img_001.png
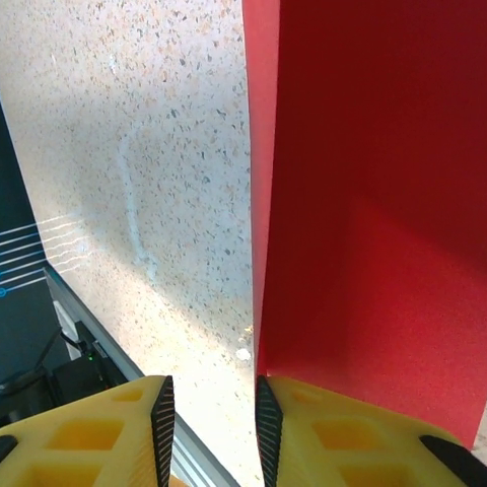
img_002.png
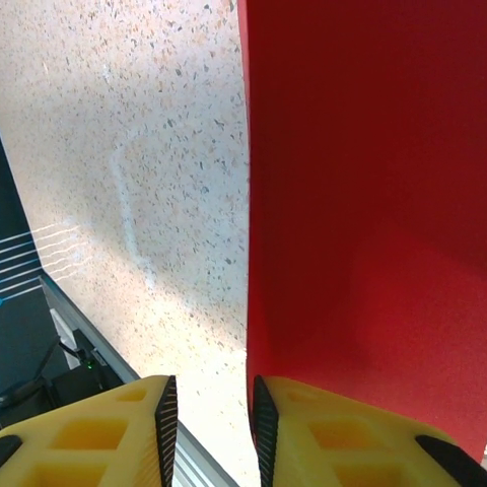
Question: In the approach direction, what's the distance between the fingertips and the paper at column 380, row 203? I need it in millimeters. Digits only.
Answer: 42

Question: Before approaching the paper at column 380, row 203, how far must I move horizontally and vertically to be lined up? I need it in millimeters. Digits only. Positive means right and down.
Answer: +49, -32

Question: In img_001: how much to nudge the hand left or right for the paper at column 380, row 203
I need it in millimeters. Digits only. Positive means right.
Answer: +49

